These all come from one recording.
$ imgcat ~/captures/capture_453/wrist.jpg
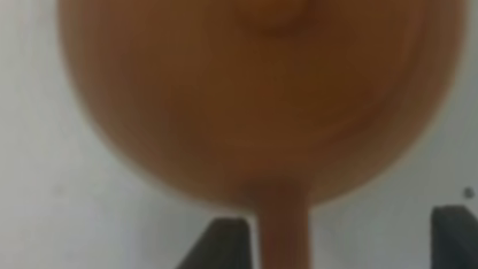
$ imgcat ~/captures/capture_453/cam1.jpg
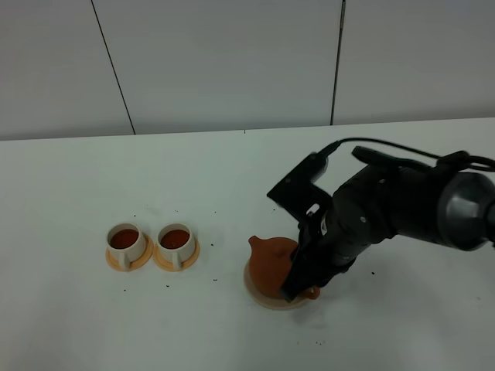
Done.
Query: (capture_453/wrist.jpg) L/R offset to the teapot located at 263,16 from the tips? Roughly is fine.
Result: 13 mm left
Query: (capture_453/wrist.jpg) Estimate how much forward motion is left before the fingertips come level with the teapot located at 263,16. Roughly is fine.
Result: 77 mm
